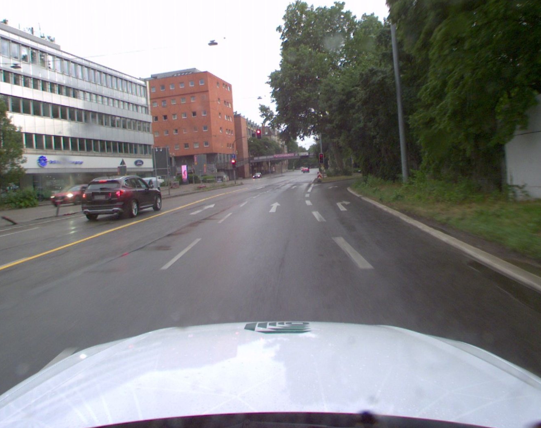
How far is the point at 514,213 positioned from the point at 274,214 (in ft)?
25.5

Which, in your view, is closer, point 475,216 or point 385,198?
point 475,216

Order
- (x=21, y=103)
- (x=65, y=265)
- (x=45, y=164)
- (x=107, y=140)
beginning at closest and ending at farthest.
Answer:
1. (x=65, y=265)
2. (x=21, y=103)
3. (x=45, y=164)
4. (x=107, y=140)

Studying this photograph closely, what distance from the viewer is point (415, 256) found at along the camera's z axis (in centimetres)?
702

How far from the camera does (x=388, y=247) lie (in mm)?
7883

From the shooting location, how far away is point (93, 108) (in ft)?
159

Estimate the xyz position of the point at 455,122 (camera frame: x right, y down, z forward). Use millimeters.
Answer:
(5916, -2887, 12407)

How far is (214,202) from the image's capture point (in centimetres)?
2212

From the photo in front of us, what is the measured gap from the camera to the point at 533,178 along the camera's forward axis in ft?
36.4

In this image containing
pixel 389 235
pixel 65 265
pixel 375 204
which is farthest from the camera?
pixel 375 204

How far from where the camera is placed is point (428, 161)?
51.4ft

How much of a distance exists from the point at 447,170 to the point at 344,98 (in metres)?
12.3

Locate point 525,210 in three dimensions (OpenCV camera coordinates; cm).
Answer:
(597, -10, 930)

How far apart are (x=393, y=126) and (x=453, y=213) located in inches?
498

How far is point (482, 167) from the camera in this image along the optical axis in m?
16.9

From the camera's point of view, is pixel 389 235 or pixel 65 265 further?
pixel 389 235

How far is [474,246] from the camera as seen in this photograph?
725 cm

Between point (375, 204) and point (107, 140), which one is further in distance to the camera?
point (107, 140)

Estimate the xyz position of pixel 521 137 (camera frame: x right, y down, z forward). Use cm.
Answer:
(731, -223, 1135)

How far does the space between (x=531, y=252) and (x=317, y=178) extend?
40599mm

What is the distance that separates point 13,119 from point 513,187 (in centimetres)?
4240

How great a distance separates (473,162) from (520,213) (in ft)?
30.0

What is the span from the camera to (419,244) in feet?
26.2
